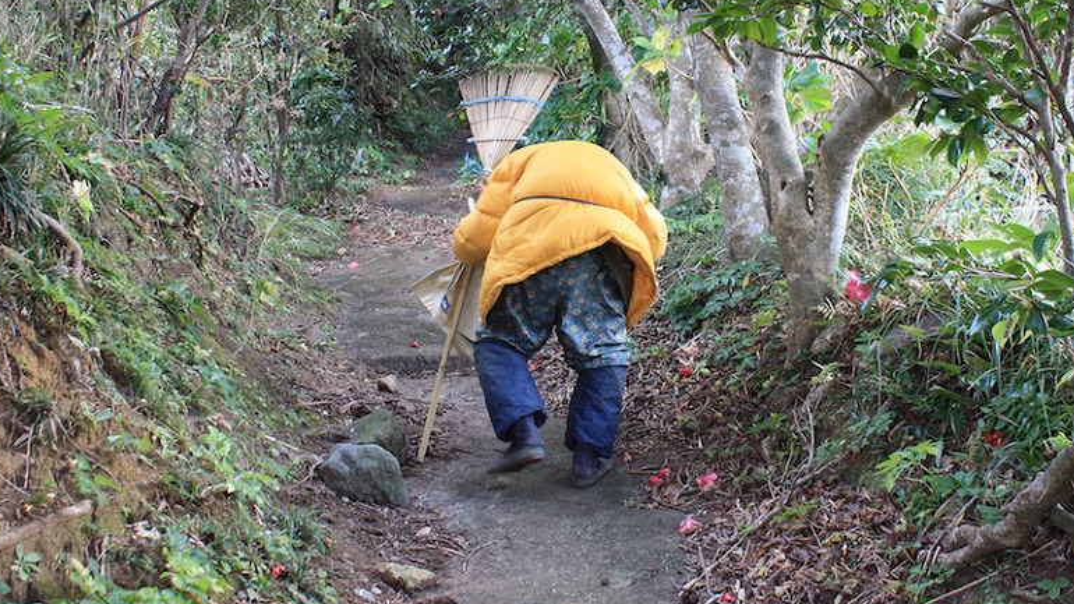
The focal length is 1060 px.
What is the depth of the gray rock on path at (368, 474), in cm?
441.2
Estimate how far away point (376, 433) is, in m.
4.94
